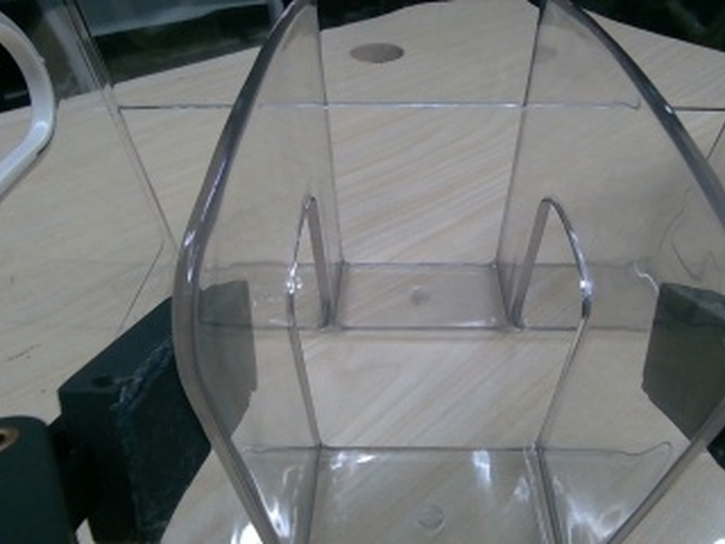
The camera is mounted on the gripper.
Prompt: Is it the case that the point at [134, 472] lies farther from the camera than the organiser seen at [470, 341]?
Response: no

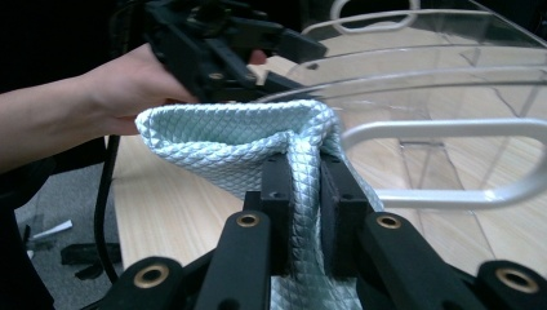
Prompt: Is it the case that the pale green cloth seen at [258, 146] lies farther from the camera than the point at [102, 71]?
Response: no

